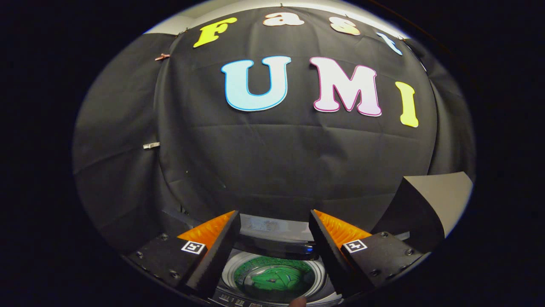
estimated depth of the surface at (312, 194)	26.1 inches.
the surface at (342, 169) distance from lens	23.9 inches.
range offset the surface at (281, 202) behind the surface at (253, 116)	4.3 inches.
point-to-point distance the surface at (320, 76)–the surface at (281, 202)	28.6 inches.
